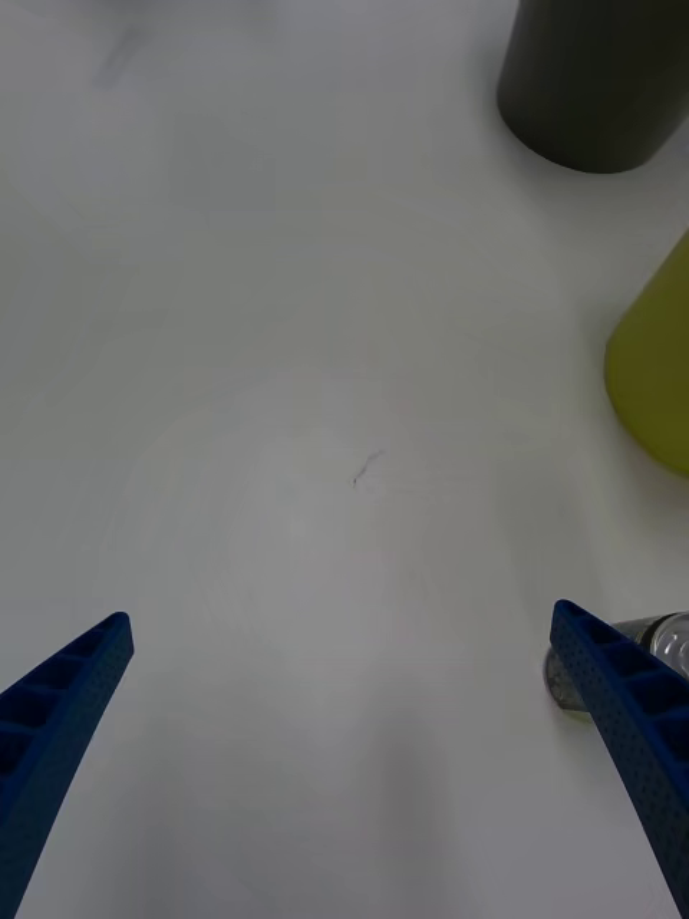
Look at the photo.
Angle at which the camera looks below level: 66 deg
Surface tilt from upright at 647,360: 9 deg
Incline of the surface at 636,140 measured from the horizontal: 87 deg
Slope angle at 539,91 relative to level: 81 deg
